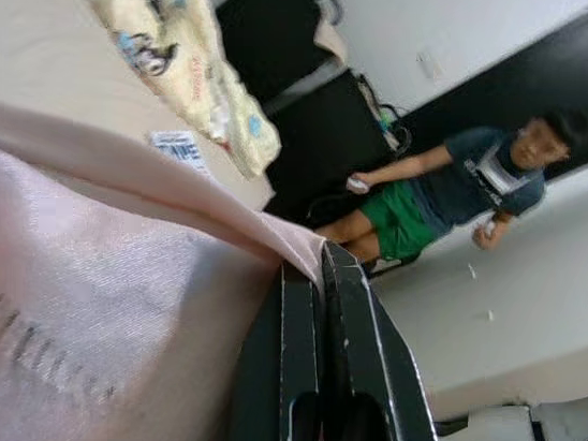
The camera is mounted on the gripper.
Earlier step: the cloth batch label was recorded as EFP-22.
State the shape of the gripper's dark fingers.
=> Long and tapered
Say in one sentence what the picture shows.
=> A dark gripper holds a pale pink cloth near a printed yellow cloth, with a person in green shorts in the background.
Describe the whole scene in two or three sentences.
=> The view is tilted, with a dark gripper holding a pale pink cloth in the foreground. A yellow cloth with a colourful print lies on a light surface at the upper left. On the right, a person in a dark T-shirt and green shorts is in front of a pale wall, near some black furniture or equipment.
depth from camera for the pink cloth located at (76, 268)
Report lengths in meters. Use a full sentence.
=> Relative to the camera, the pink cloth located at (76, 268) sits at a depth of 0.084 m.
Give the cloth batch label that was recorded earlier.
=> EFP-22
